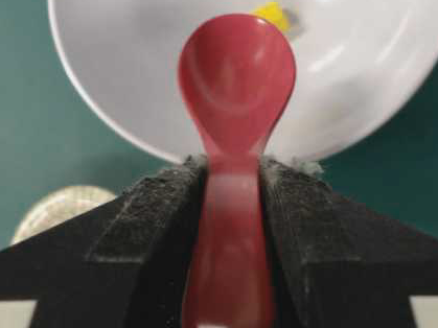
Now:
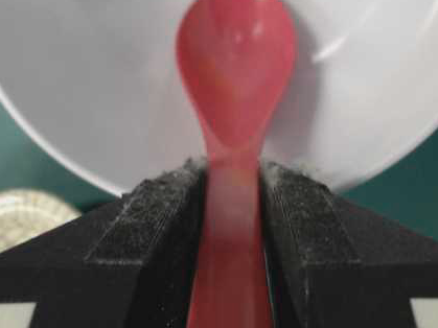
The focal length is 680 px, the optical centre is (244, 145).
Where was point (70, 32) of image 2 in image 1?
[130, 65]
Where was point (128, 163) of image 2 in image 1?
[178, 147]
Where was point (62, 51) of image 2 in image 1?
[125, 76]
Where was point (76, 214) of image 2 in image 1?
hidden
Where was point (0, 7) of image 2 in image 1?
[83, 40]
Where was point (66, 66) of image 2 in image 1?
[128, 85]
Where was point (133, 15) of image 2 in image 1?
[175, 58]
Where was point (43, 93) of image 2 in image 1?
[114, 99]
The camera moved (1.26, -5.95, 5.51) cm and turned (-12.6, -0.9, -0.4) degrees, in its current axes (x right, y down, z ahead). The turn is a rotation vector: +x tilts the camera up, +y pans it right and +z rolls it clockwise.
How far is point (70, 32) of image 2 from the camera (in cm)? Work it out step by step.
In image 1: (130, 65)
Lens distortion: small
With the camera's turn undone = (130, 65) rotated by (12.6, 0.9, 0.4) degrees = (136, -94)
Parallax in y = -94 - 32 = -126 px
Pixels from centre = -94 - 145 = -239 px
Depth = (focal length * move down - pixels from centre * move ahead) / parallax = (680 * (-5.95) - (-239) * 5.51) / (-126) = (-4046 - (-1316.89)) / (-126) = -2729.11 / (-126) = 21.7 cm
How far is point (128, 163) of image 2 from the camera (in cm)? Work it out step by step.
In image 1: (178, 147)
Lens distortion: small
With the camera's turn undone = (178, 147) rotated by (12.6, 0.9, 0.4) degrees = (188, -5)
Parallax in y = -5 - 163 = -168 px
Pixels from centre = -5 - 145 = -150 px
Depth = (focal length * move down - pixels from centre * move ahead) / parallax = (680 * (-5.95) - (-150) * 5.51) / (-168) = (-4046 - (-826.5)) / (-168) = -3219.5 / (-168) = 19.2 cm
